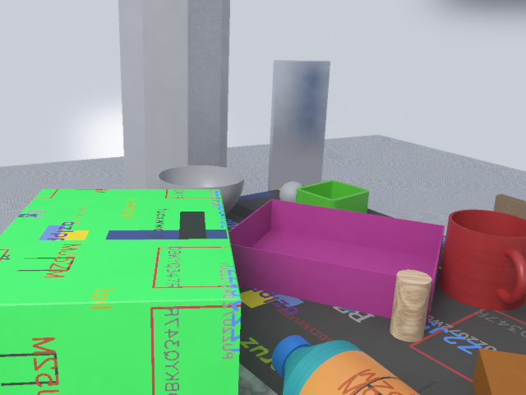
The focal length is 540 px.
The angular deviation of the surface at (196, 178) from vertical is 16°.
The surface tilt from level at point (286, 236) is 2°.
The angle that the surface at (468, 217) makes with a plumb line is 0°.
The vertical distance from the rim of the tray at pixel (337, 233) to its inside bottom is 42 millimeters.
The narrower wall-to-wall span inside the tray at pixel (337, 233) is 164 millimeters.
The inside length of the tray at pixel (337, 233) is 214 millimeters.
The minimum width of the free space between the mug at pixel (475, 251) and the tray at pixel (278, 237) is 3 millimeters.
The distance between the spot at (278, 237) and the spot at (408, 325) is 257 millimeters.
